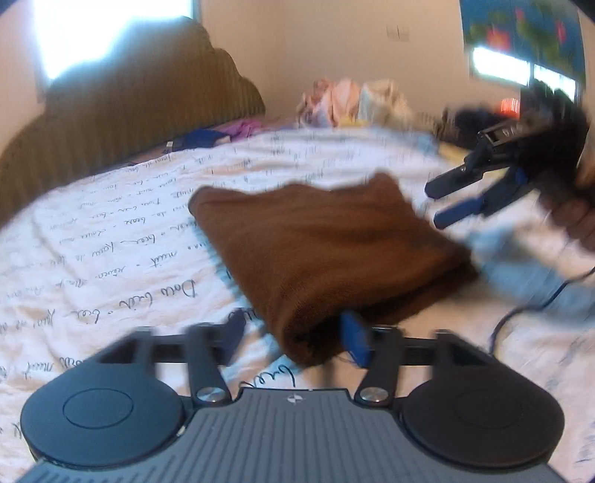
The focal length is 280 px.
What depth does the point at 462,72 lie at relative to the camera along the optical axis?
138.5 cm

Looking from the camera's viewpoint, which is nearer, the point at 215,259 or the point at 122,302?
the point at 122,302

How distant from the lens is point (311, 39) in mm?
1714

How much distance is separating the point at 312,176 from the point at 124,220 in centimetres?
32.7

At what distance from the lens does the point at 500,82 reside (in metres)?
1.26

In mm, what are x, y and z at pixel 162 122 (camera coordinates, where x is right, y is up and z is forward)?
(-686, 668, 1210)

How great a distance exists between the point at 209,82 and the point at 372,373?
1846 millimetres

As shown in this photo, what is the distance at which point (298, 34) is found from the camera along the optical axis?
172.7 centimetres

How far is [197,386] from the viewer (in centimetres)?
6.3

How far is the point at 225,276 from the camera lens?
0.25m

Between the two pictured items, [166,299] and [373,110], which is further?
[373,110]

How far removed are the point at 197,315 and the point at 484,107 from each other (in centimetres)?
112.2

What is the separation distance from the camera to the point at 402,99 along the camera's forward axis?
856 mm

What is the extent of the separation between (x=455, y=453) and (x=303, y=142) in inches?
28.13

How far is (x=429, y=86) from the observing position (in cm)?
155.4

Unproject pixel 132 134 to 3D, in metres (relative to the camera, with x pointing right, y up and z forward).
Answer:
(-0.762, 0.549, 1.058)

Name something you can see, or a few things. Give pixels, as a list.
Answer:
- folded brown garment [327, 253]

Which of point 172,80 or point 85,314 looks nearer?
point 85,314
